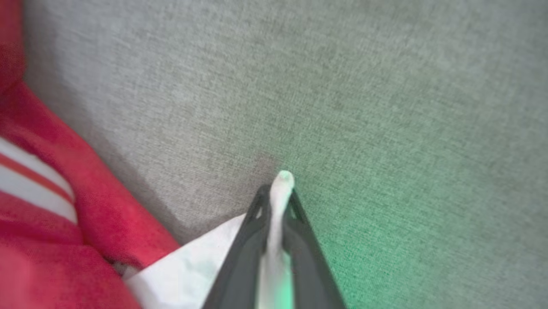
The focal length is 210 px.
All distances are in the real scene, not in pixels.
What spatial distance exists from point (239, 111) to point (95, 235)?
0.098 m

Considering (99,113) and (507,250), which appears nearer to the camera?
(507,250)

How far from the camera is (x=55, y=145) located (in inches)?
4.00

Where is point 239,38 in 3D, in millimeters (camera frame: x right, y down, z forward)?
(-14, -54, 85)

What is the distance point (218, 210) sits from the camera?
105 mm

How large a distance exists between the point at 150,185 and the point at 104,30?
81 millimetres

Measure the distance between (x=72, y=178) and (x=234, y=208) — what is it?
0.083m

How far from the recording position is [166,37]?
0.097m

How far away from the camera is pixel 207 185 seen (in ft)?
0.341

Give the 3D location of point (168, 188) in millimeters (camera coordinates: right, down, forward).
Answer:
(-55, 9, 109)

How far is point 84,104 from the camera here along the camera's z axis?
0.111 m

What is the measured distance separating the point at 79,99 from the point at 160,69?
53mm

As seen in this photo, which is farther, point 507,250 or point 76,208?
point 76,208

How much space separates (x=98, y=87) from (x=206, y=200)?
8.2 cm

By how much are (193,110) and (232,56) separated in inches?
1.20

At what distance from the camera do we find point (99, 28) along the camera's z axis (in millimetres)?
103

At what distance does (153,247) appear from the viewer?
0.104m

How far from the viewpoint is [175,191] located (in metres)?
0.108

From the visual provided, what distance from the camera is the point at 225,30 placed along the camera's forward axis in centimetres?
8.7

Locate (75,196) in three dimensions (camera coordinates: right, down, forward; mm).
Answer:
(-101, 13, 104)
